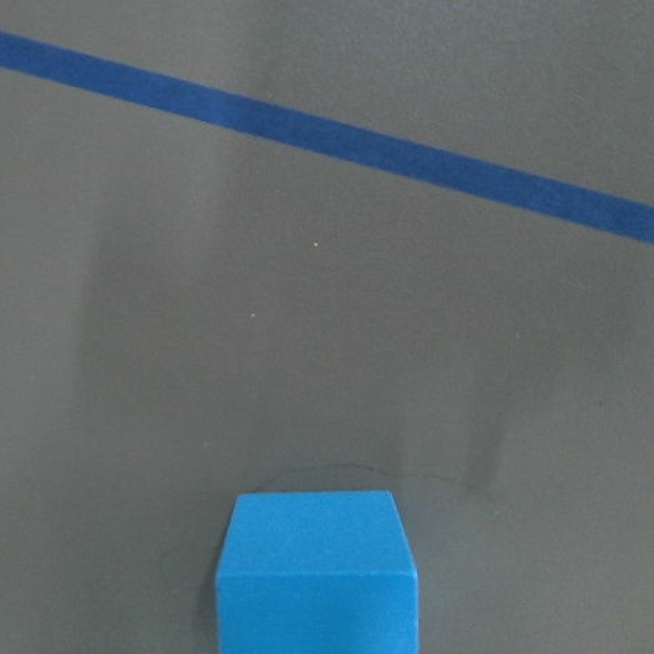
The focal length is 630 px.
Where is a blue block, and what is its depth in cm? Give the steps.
Location: (316, 578)
Endpoints: (217, 572), (416, 572)
Apparent size = 416 − 217 = 199 px
Physical size ≈ 4.8 cm
Depth = focal length × physical size / apparent size = 630 × 4.8 / 199 = 15.2 cm
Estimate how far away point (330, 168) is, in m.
0.19
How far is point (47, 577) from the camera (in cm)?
21.2
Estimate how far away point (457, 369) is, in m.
0.19
